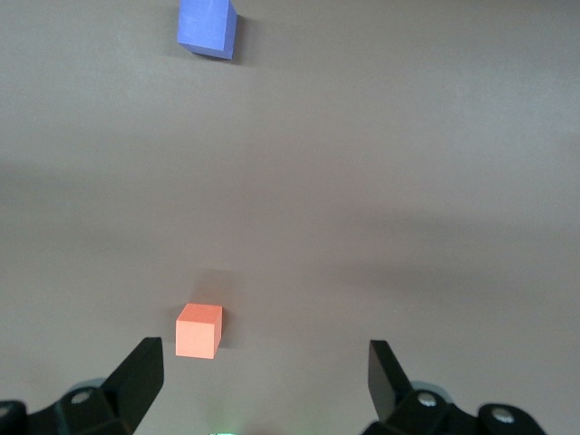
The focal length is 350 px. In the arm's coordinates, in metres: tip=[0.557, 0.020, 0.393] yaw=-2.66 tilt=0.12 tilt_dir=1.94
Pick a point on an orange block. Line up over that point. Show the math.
Orange block: pixel (198, 325)
Spot straight below the gripper: (285, 199)
Error right in the image ≈ -0.138 m
Error up in the image ≈ -0.189 m
Image right, in the arm's axes = (cos(yaw), sin(yaw)) = (cos(-2.66), sin(-2.66)) = (-0.886, -0.463)
Image up, in the arm's axes = (-sin(yaw), cos(yaw)) = (0.463, -0.886)
Move = error right × image right + error up × image up = -0.138 × (-0.886, -0.463) + (-0.189) × (0.463, -0.886) = (0.035, 0.231) m
Target = tip + move = (0.557, 0.020) + (0.035, 0.231) = (0.592, 0.251) m
Length of the move = √(0.035² + 0.231²) = 0.234 m
Lined up before the move (within 0.02 m)? 0.234 ≥ 0.02, so no
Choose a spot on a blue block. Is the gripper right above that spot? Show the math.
Blue block: pixel (206, 29)
Spot straight below the gripper: (285, 199)
Error right in the image ≈ -0.097 m
Error up in the image ≈ 0.228 m
Image right, in the arm's axes = (cos(yaw), sin(yaw)) = (cos(-2.66), sin(-2.66)) = (-0.886, -0.463)
Image up, in the arm's axes = (-sin(yaw), cos(yaw)) = (0.463, -0.886)
Move = error right × image right + error up × image up = -0.097 × (-0.886, -0.463) + 0.228 × (0.463, -0.886) = (0.192, -0.157) m
Target = tip + move = (0.557, 0.020) + (0.192, -0.157) = (0.749, -0.137) m
Length of the move = √(0.192² + (-0.157)²) = 0.248 m
Lined up (within 0.02 m)? 0.248 ≥ 0.02, so no
